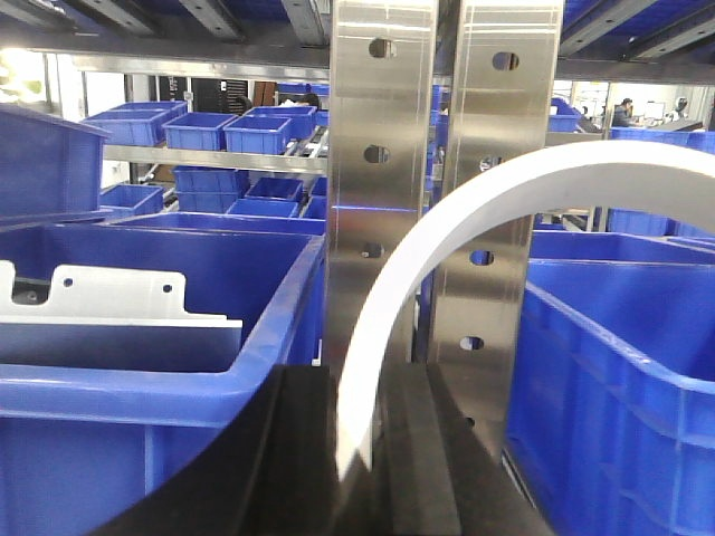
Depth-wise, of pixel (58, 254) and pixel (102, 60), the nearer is pixel (58, 254).
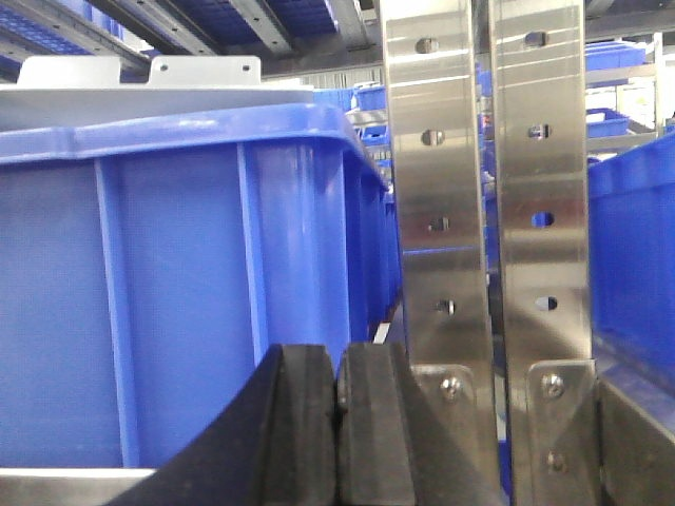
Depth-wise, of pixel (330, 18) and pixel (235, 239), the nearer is pixel (235, 239).
